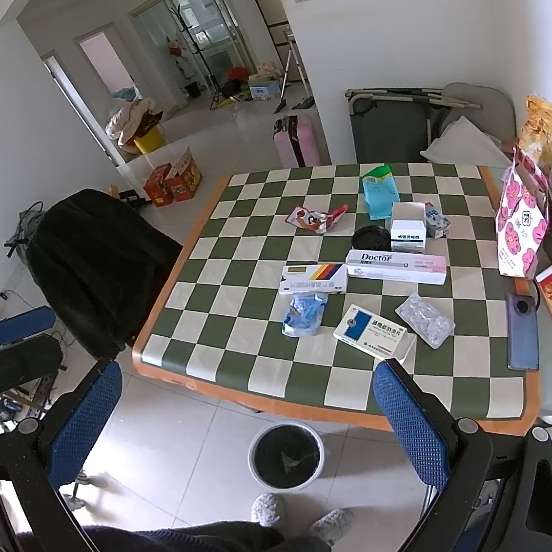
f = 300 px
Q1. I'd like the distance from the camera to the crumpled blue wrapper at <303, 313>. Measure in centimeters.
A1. about 58.7 centimeters

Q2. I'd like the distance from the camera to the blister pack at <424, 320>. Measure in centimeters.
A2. about 50.6 centimeters

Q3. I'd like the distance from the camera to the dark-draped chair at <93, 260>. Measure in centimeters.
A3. about 105.8 centimeters

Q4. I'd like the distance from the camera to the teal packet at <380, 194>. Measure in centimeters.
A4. about 67.2 centimeters

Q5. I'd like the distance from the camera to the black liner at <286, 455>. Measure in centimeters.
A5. about 97.9 centimeters

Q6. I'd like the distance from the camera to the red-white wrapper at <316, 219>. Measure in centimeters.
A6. about 76.1 centimeters

